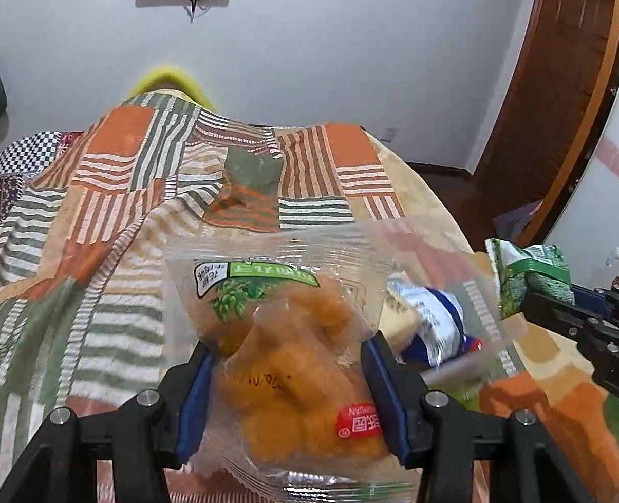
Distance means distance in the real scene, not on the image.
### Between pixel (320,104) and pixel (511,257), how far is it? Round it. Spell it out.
One hundred sixty centimetres.

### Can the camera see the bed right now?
Yes.

